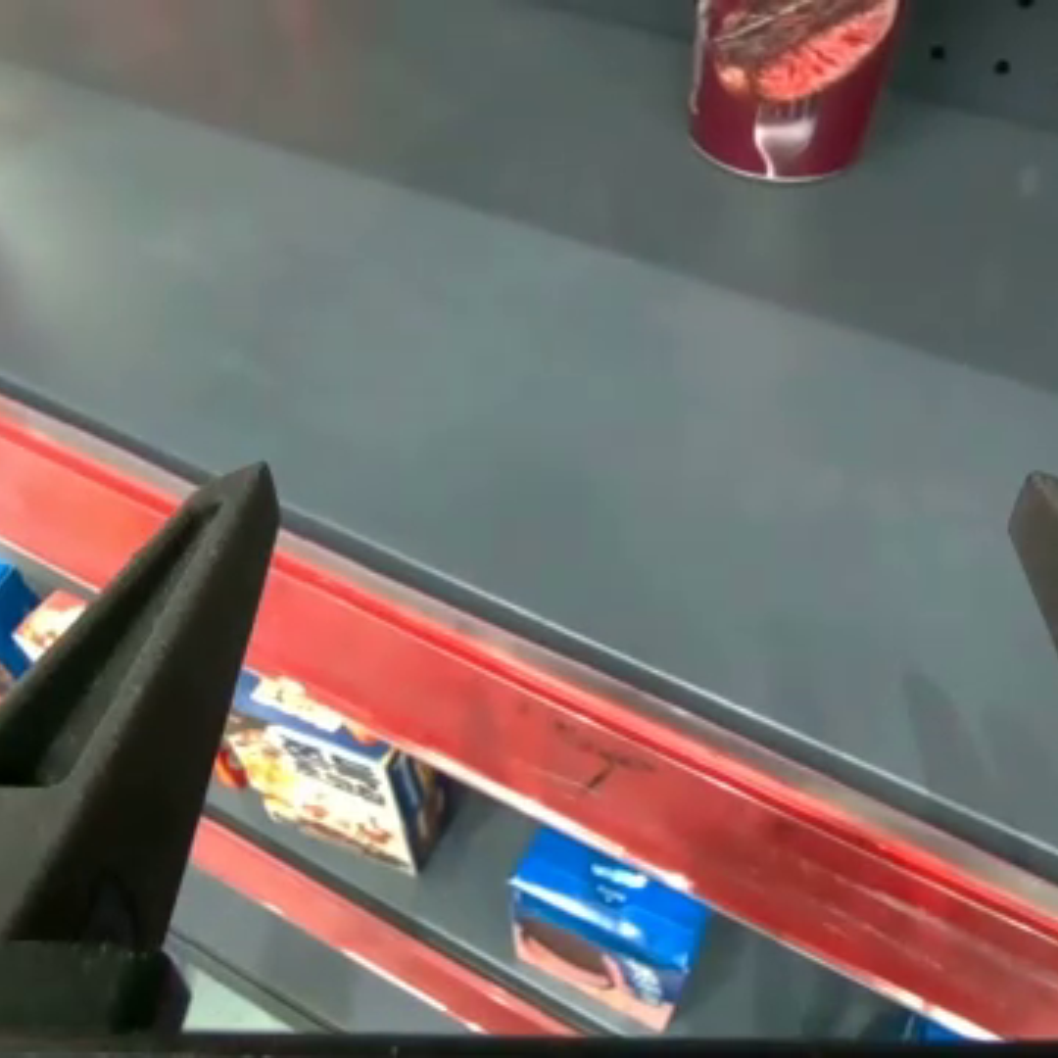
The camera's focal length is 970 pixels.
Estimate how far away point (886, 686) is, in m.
0.242
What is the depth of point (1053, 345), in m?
0.320
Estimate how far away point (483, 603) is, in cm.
24.8
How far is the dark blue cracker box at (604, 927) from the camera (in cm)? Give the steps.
Actual span ≈ 9.2 cm
Endpoints: (513, 882), (689, 970)
Apparent span = √((689 - 513)² + (970 - 882)²) = 197 px
Depth = focal length · actual span / apparent span = 970 · 9.2 / 197 = 45.3 cm
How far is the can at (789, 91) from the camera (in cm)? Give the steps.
Actual span ≈ 6.8 cm
Endpoints: (692, 91), (880, 91)
Apparent span = 880 - 692 = 188 px
Depth = focal length · actual span / apparent span = 970 · 6.8 / 188 = 35.1 cm
